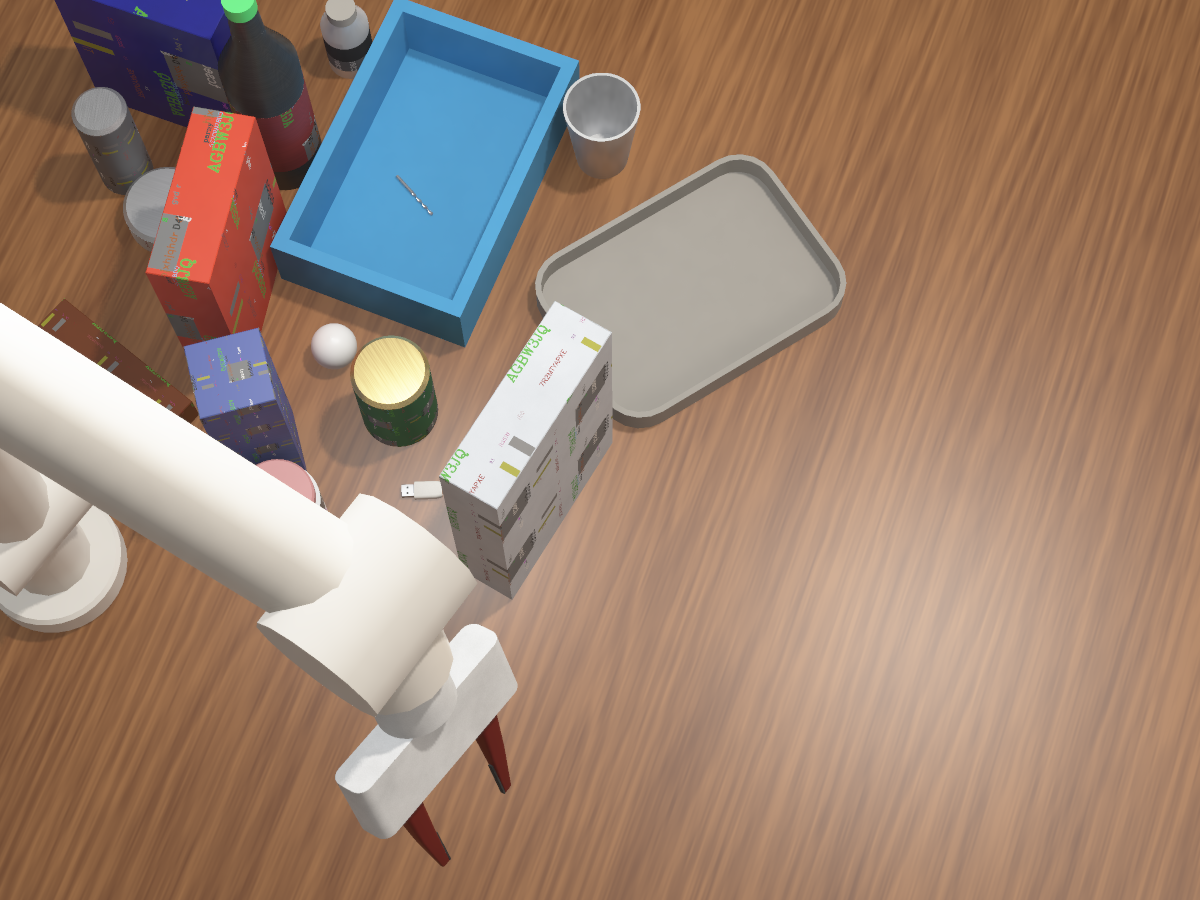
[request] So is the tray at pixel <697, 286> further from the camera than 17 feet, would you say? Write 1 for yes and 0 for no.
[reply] 0
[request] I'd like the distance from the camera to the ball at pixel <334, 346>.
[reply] 6.7 feet.
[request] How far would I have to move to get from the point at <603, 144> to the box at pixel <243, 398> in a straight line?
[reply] 1.5 feet.
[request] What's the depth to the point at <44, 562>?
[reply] 6.1 feet.
